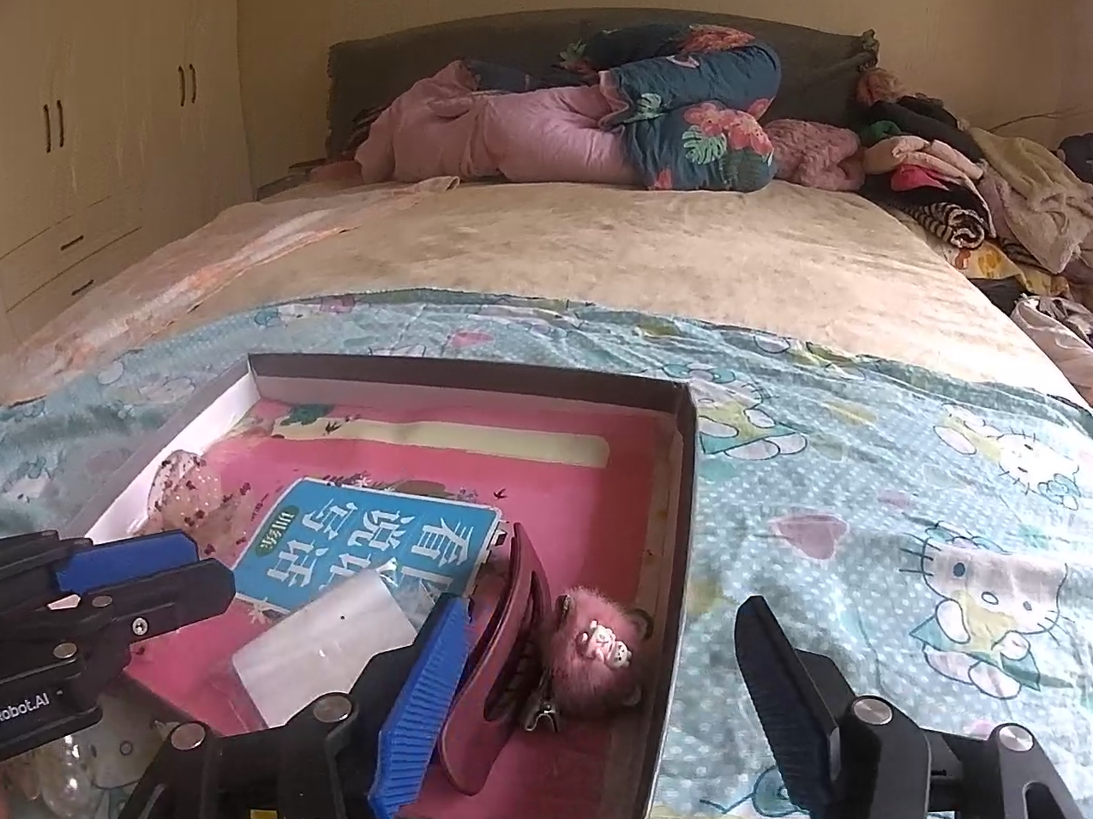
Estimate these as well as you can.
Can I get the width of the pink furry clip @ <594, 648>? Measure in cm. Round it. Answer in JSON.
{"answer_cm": 3}
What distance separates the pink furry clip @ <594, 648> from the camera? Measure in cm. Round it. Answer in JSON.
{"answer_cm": 15}
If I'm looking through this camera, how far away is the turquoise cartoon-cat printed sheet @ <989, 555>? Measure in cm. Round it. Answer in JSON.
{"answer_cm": 21}
